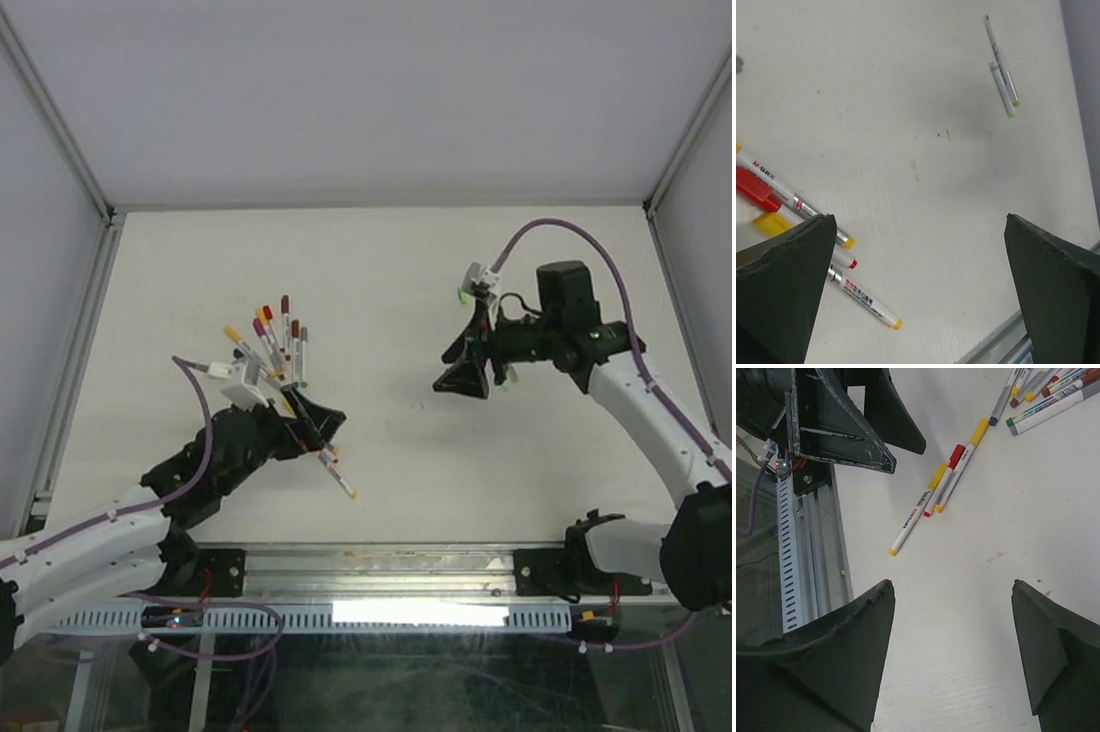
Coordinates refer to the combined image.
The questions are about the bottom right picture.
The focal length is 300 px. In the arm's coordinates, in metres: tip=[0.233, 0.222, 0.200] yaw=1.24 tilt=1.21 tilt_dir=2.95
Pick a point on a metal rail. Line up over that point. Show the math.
Metal rail: pixel (804, 542)
Where the gripper would land: (1013, 617)
Gap right in the picture ≈ -0.314 m
Gap up in the picture ≈ 0.121 m
Picture right, in the arm's axes = (cos(yaw), sin(yaw)) = (cos(1.24), sin(1.24)) = (0.325, 0.946)
Picture up, in the arm's axes = (-sin(yaw), cos(yaw)) = (-0.946, 0.325)
Move = gap right * picture right + gap up * picture up = -0.314 * (0.325, 0.946) + 0.121 * (-0.946, 0.325) = (-0.217, -0.258) m
Goal = tip + move = (0.233, 0.222) + (-0.217, -0.258) = (0.016, -0.036) m
Length of the move = sqrt((-0.217)^2 + (-0.258)^2) = 0.337 m
Already lined up (within 0.02 m)? 0.337 >= 0.02, so no
